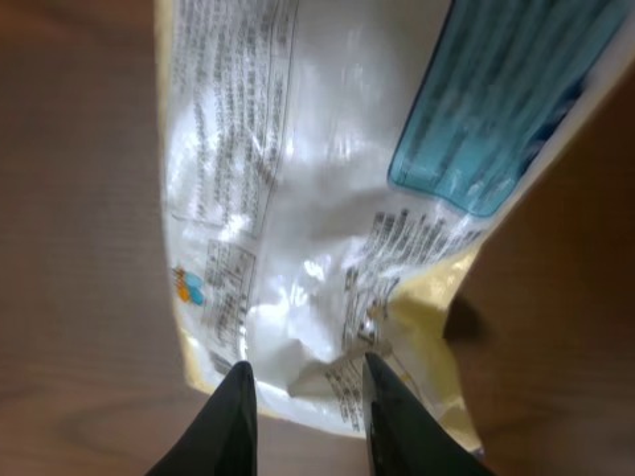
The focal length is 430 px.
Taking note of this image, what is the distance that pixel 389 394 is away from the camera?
0.074 meters

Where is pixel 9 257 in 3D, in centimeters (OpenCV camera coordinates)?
(-13.2, 0.8, 17.6)

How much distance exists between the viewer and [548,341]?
206 millimetres

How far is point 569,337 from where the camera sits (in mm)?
204

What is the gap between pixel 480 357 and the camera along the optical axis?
21.1 cm

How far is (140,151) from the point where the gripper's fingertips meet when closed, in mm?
105

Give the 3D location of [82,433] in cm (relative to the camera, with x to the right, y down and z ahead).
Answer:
(-13.9, 11.6, 24.6)

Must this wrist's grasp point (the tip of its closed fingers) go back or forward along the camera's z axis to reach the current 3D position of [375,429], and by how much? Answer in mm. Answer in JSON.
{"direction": "back", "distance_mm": 21}

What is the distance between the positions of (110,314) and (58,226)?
49mm

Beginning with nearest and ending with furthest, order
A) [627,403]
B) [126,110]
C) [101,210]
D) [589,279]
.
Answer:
[126,110]
[101,210]
[589,279]
[627,403]

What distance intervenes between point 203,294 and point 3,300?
122 mm

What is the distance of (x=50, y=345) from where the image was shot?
0.677 ft

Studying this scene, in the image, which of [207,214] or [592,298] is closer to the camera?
[207,214]

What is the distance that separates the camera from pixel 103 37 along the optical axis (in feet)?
0.429

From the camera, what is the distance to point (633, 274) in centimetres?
18.4

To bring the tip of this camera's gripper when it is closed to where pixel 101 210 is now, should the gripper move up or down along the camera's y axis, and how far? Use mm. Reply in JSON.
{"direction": "up", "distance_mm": 45}

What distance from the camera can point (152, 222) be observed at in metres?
0.168

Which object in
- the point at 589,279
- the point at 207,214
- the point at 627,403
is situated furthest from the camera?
the point at 627,403

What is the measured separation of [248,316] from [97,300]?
0.093 meters

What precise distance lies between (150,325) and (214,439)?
15.2cm

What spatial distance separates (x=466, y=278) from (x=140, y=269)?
13.8 centimetres

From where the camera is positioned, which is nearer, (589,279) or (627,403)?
(589,279)

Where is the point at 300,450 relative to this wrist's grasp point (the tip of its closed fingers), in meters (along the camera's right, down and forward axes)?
(-0.005, 0.092, 0.160)

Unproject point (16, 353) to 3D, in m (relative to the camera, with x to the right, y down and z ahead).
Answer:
(-0.153, 0.059, 0.209)

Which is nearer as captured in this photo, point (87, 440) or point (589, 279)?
point (589, 279)

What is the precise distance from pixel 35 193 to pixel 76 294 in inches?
2.01

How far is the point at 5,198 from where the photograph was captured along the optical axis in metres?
0.161
